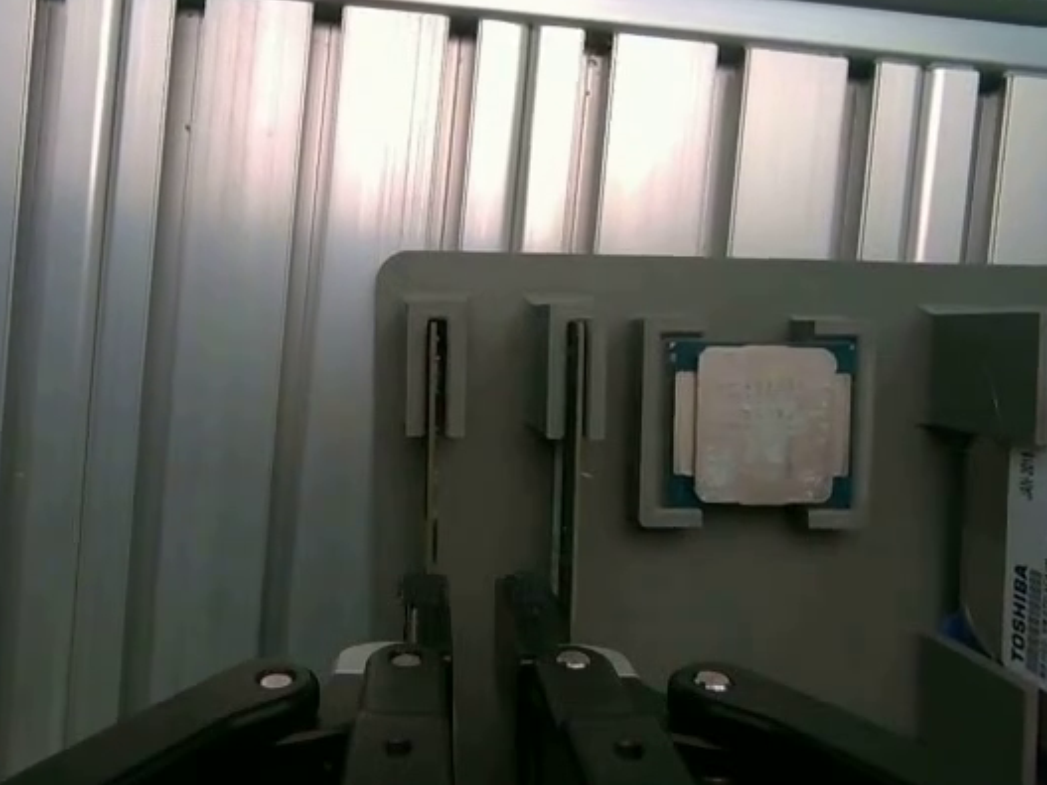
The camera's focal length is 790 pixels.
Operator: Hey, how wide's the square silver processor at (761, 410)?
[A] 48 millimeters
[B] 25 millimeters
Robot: A
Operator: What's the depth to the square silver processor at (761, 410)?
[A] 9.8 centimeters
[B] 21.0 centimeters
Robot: B
